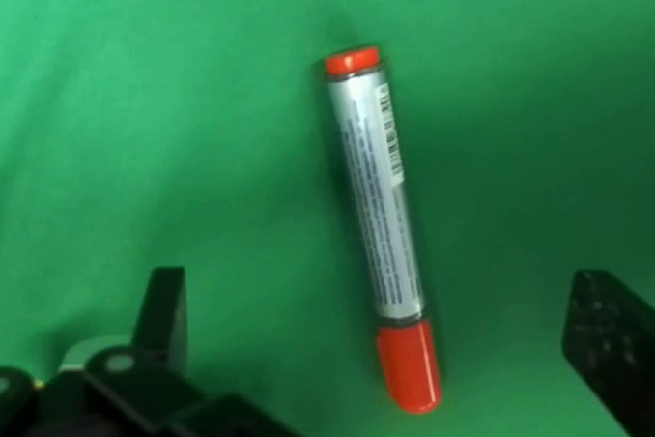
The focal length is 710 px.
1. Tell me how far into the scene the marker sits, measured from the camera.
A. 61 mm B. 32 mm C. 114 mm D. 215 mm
D
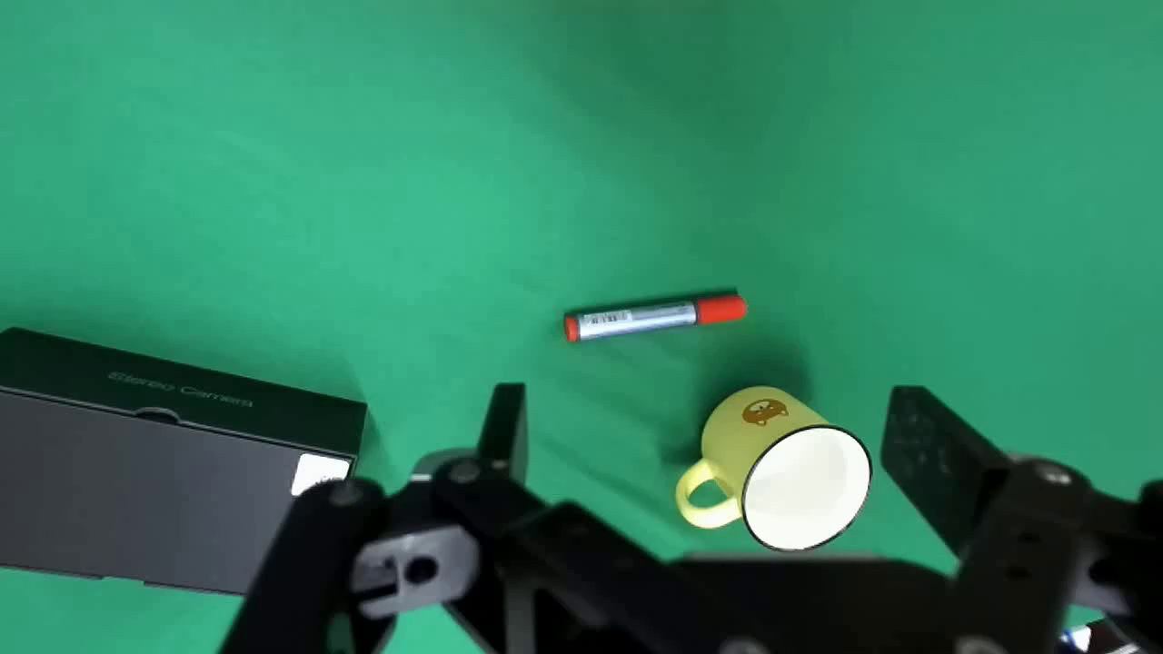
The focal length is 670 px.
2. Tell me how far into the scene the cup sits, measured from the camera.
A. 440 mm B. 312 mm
A
